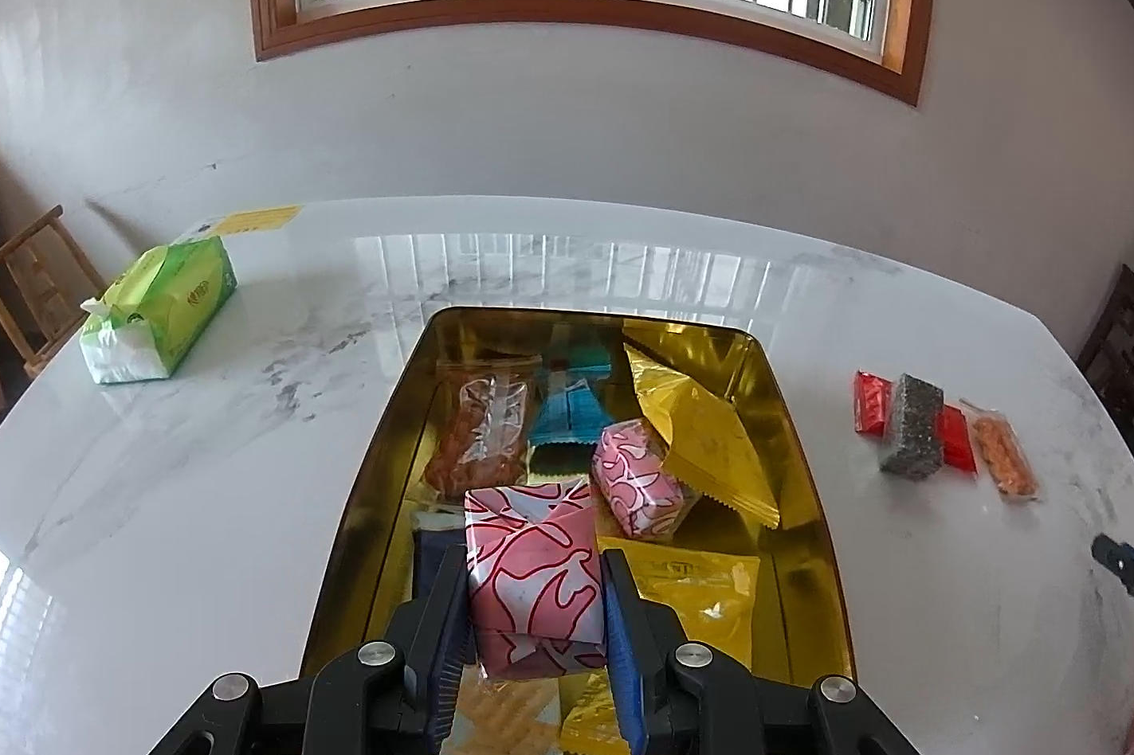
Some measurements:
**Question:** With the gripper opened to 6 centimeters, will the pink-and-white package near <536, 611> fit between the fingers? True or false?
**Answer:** true

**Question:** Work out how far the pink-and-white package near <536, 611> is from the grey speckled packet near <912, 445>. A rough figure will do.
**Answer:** about 25 centimeters

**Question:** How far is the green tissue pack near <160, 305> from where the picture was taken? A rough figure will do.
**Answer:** about 28 centimeters

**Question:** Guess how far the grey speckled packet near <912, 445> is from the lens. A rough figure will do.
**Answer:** about 22 centimeters

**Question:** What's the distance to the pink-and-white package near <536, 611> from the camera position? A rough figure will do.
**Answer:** about 10 centimeters

